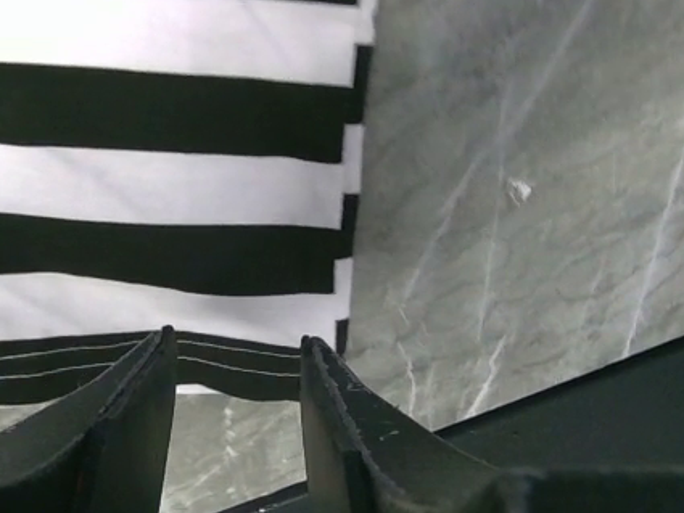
[request] Am I, at my fingertips, closer than 3 centimetres to the striped cloth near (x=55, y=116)? Yes or no?
[reply] no
